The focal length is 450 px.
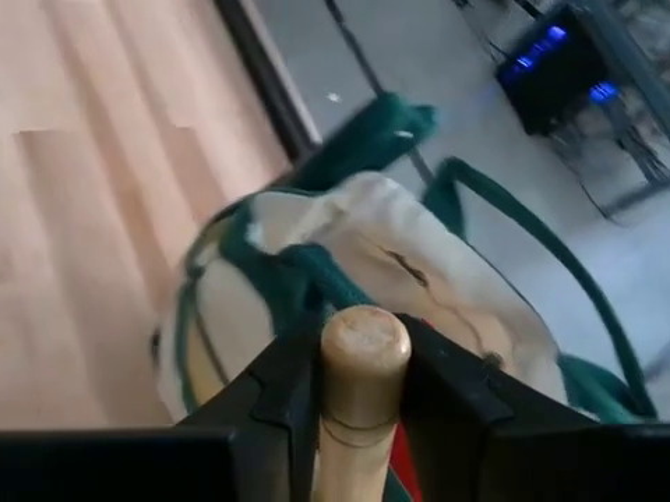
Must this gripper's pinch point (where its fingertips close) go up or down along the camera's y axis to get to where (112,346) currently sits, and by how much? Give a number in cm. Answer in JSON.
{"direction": "down", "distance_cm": 3.4}

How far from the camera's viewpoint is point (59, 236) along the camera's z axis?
9.97 inches

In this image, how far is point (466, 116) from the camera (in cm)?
231.5

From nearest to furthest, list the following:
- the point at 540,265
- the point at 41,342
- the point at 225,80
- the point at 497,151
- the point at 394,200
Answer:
the point at 394,200 < the point at 41,342 < the point at 225,80 < the point at 540,265 < the point at 497,151

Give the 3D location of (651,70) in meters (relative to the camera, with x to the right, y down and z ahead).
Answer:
(1.578, -0.904, 2.288)

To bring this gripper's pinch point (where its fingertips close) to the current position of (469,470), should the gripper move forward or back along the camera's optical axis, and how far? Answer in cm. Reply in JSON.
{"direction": "back", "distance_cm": 4.5}

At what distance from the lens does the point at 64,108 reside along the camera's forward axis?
287 mm

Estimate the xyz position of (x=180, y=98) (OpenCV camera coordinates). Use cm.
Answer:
(-11.8, -11.7, 33.9)

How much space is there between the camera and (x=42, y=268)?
0.241 m

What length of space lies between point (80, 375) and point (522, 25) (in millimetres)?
3599

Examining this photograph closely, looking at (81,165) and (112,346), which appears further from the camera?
(81,165)

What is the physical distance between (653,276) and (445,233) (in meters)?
3.070

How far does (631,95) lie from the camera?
2.438m

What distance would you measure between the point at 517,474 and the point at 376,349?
0.035 m

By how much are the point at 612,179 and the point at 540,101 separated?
67.3 centimetres

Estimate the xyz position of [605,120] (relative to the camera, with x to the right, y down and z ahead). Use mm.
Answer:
(1549, -750, 2626)

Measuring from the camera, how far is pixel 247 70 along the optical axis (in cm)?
38.6

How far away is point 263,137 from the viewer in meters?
0.367

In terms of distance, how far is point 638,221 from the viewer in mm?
2872

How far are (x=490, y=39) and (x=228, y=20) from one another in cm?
287.8

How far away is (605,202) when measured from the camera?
2684 millimetres

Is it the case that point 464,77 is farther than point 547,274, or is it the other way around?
point 464,77

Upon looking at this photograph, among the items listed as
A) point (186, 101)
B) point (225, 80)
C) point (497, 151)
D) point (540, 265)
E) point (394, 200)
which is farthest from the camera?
point (497, 151)

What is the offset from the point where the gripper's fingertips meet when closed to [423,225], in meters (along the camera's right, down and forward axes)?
(0.031, -0.029, 0.085)

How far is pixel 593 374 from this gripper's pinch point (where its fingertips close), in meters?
0.158

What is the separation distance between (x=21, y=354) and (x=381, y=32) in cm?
232.7
